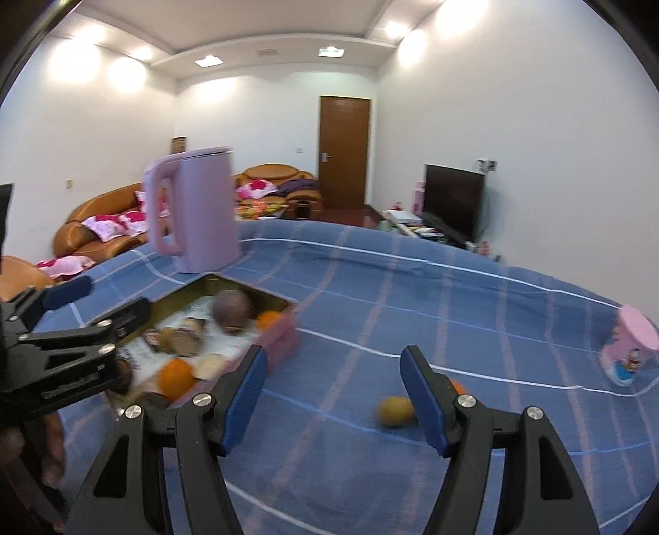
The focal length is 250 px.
the spot at (312, 392) z distance from camera - 20.8 cm
the spot at (489, 114) z distance from camera - 116.0 cm
the spot at (424, 338) z distance from camera - 27.6 cm
the spot at (392, 346) z distance from camera - 26.4 cm
the spot at (391, 121) z distance from camera - 294.9 cm
